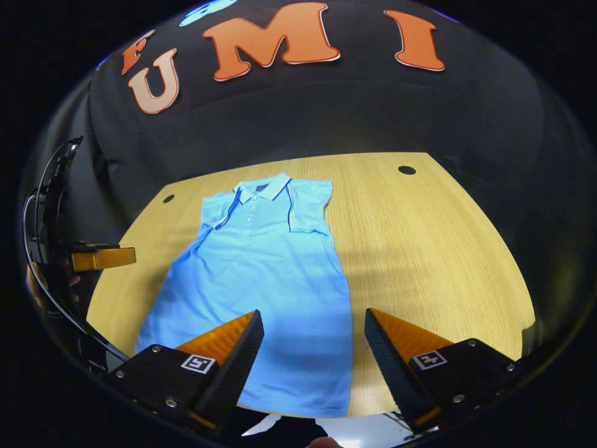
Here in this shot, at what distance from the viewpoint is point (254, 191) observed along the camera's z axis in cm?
51.7

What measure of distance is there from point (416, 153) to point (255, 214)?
1.936 feet

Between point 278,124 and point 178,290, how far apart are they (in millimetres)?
554

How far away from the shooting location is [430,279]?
0.253 meters

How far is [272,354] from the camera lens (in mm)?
213

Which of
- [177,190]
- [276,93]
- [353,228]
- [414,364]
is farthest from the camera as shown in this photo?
[177,190]

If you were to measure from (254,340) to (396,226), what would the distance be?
335 mm

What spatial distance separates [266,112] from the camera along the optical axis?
0.493 metres

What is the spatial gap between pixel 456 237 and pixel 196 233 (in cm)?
56.9

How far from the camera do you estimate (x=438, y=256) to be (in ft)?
0.915

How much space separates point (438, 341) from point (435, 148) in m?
0.723

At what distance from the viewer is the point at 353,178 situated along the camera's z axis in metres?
0.505

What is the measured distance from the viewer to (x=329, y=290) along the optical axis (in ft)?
0.912

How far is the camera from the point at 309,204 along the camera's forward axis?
433mm

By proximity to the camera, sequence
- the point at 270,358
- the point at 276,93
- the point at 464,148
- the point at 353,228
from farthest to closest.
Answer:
the point at 464,148
the point at 276,93
the point at 353,228
the point at 270,358

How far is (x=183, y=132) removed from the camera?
0.537 m

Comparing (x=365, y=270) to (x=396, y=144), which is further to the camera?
(x=396, y=144)

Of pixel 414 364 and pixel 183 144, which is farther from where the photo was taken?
pixel 183 144

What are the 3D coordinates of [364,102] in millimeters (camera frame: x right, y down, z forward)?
(181, -393, 444)

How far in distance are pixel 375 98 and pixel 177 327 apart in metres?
0.754

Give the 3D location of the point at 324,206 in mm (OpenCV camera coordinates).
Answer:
(57, -42, 427)

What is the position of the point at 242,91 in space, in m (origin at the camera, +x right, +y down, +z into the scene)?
(-0.162, -0.421, 0.428)

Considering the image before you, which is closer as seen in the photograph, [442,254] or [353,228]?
[442,254]
